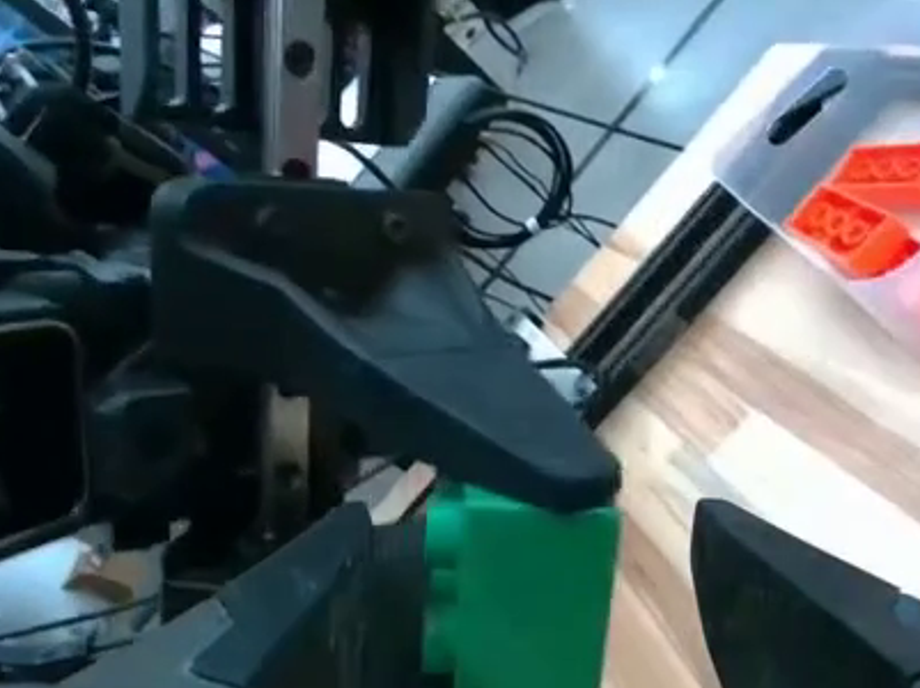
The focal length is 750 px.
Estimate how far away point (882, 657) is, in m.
0.063
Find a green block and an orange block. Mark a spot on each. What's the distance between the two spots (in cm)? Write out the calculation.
Green block: at (524, 558), depth ≈ 9.3 cm
Orange block: at (854, 232), depth ≈ 41.1 cm
Offset in the image plane ≈ 24.4 cm
Depth offset = 41.1 − 9.3 = 31.8 cm
Total distance = √(offset in the image plane² + depth offset²) = √(24.4² + 31.8²) = 40.1 cm
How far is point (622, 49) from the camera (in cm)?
325.6
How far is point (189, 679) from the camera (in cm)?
6.0
